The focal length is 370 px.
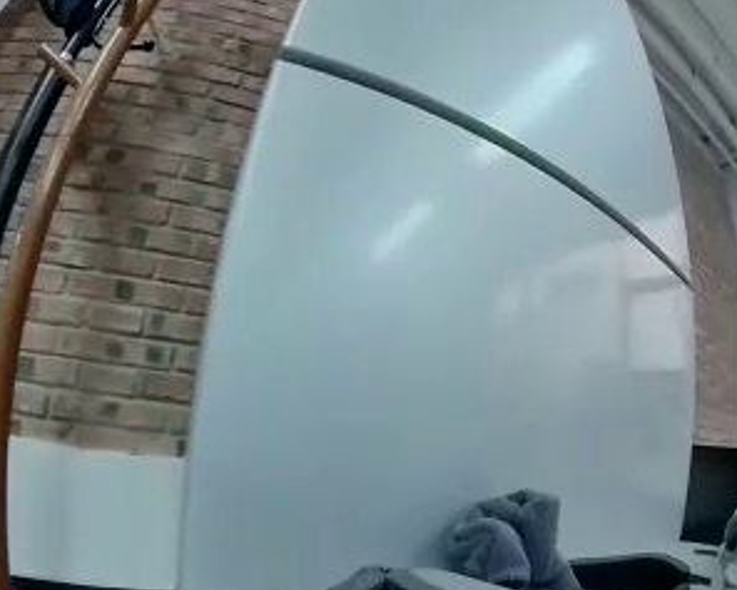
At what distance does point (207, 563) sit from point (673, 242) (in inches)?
21.03

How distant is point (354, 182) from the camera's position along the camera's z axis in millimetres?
210

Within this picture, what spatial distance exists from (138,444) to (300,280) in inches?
25.67

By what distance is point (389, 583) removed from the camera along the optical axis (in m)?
0.083

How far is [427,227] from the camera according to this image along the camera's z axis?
0.721 ft

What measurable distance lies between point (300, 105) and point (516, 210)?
151 millimetres

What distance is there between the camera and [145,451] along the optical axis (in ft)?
2.015

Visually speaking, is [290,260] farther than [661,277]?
No

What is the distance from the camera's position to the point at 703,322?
1636 mm

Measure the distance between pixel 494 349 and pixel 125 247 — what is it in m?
0.757

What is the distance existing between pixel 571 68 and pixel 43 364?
0.925 m

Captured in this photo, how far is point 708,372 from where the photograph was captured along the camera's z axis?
62.21 inches

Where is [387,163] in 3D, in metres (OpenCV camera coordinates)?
(0.010, -0.077, 0.221)

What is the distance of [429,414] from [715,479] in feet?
5.312

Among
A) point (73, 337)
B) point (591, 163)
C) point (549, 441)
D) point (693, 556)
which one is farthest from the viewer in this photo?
point (73, 337)

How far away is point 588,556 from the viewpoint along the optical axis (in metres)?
0.223

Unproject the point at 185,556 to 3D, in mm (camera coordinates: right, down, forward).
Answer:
(-85, 114, 134)

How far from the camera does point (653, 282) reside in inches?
13.00

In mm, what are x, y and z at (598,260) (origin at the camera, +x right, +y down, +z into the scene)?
(186, -35, 285)

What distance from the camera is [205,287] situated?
0.749m

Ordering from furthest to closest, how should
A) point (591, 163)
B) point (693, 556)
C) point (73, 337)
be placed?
1. point (73, 337)
2. point (591, 163)
3. point (693, 556)

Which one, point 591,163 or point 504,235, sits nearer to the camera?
point 504,235

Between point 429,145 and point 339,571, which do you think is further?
point 429,145
